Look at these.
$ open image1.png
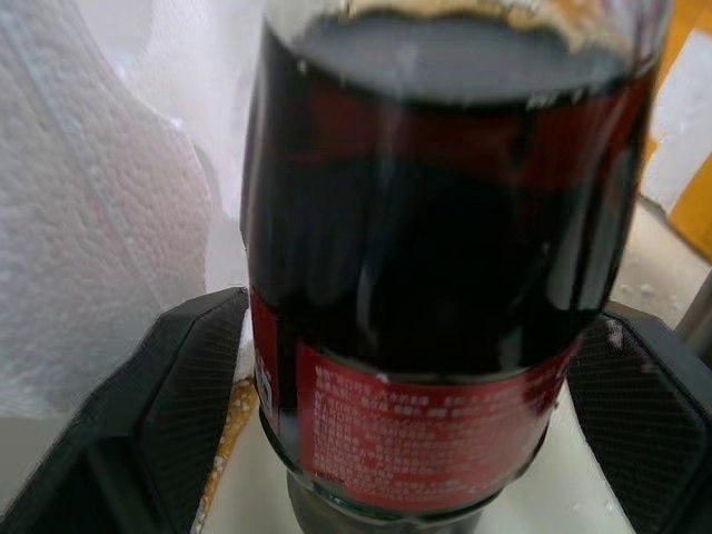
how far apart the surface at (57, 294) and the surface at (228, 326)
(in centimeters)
About 2.7cm
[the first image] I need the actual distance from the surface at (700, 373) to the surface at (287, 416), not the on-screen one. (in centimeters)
About 6.1cm
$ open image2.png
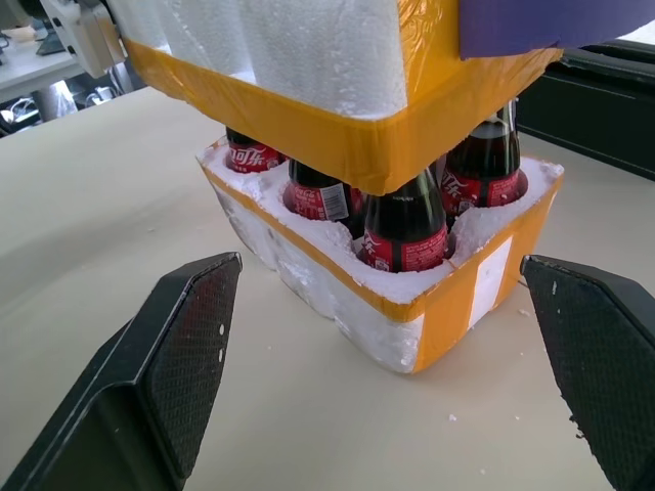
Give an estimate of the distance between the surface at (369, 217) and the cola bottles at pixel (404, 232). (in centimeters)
About 2.5cm
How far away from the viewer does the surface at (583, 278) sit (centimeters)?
About 7.9cm
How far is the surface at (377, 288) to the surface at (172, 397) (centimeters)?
About 17.5cm
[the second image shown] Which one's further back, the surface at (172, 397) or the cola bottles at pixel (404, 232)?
The cola bottles at pixel (404, 232)
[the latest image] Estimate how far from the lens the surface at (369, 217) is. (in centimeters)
About 24.5cm
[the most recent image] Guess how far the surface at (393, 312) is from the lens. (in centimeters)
About 22.8cm
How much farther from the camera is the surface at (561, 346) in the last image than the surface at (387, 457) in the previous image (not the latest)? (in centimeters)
2.6cm
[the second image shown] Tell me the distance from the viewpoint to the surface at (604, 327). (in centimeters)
About 7.1cm
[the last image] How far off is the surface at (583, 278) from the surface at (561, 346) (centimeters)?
About 1.7cm
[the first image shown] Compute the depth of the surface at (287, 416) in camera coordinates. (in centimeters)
About 6.6cm
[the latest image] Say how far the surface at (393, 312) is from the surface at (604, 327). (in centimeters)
About 15.9cm
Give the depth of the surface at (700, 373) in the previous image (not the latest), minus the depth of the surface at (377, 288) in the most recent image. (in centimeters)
-16.8cm
